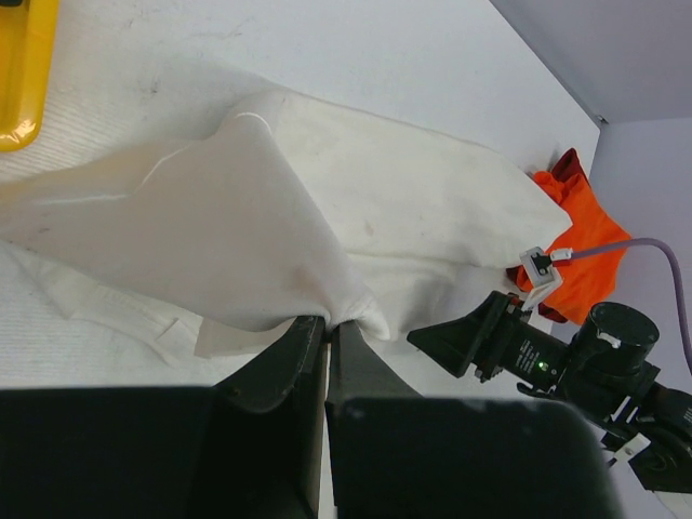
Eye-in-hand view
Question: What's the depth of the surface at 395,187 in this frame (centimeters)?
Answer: 49.5

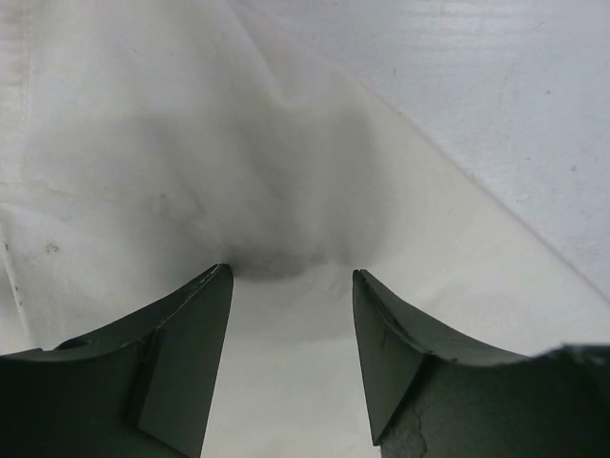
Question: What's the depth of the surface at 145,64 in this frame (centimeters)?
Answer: 12.0

